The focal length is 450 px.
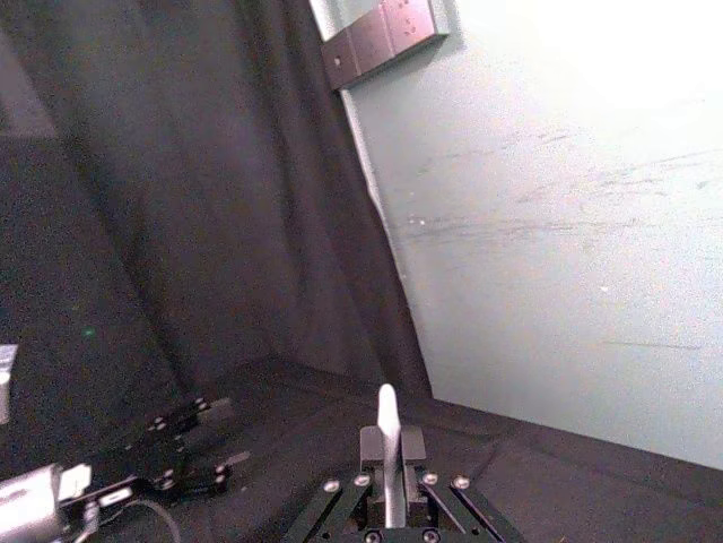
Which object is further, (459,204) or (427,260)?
(427,260)

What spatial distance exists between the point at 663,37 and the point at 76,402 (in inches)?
39.07

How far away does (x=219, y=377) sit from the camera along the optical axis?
0.878 m

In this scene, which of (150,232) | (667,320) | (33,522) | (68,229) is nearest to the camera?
(33,522)

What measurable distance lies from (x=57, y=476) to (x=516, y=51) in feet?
2.411

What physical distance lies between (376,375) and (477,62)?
64.9cm

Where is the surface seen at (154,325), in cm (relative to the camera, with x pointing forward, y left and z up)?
(80.7, 37.7, -9.7)

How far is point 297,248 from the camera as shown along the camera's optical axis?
91.1cm

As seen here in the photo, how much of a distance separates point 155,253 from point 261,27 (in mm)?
461

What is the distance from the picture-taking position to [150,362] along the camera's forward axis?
807 millimetres

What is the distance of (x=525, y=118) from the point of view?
662 mm

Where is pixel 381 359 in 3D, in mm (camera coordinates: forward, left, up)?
(983, -45, -192)

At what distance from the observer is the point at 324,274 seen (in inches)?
36.80

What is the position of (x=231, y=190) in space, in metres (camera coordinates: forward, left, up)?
(0.848, 0.248, 0.155)

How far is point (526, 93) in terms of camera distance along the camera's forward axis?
2.127ft

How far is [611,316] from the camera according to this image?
0.678 metres

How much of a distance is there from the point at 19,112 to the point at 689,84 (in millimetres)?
911

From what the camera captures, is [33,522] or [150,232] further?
[150,232]

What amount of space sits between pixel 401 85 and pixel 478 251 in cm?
32.9

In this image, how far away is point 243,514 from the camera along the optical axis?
1.567 ft

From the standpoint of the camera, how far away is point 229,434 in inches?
25.43

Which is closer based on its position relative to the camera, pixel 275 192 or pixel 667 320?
pixel 667 320

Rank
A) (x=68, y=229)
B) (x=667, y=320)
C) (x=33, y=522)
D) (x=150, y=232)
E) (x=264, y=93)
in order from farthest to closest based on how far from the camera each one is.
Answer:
(x=264, y=93), (x=150, y=232), (x=68, y=229), (x=667, y=320), (x=33, y=522)
